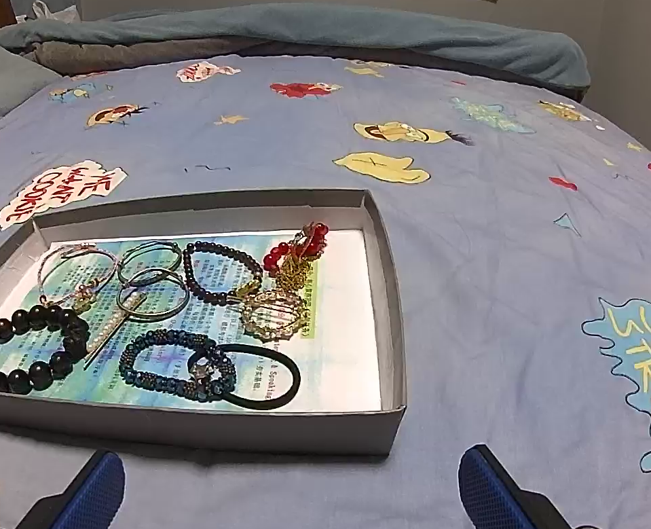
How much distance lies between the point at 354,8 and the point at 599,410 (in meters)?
1.17

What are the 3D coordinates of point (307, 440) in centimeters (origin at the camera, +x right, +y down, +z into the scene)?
(-0.7, 7.1, 16.0)

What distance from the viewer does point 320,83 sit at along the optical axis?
30.38 inches

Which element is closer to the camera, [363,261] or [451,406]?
[451,406]

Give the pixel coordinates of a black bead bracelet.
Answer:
[28,351]

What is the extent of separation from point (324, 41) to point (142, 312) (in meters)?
1.02

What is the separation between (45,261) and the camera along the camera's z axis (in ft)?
0.98

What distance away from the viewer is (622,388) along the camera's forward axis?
0.670 ft

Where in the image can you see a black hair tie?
[263,375]

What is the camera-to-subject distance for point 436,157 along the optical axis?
0.47m

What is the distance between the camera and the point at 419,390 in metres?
0.20

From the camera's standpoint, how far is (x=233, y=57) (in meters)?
1.01

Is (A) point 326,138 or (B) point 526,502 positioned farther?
(A) point 326,138

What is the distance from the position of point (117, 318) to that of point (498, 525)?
24.0 centimetres

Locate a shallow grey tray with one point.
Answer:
[387, 314]

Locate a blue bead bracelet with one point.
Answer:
(176, 364)

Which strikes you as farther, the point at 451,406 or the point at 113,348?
the point at 113,348

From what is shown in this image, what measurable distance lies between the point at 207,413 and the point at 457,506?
10.9 centimetres

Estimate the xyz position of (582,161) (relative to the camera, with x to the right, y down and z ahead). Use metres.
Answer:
(0.384, -0.169, 0.529)

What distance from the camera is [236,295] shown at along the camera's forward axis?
25.3cm

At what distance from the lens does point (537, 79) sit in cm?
98.2
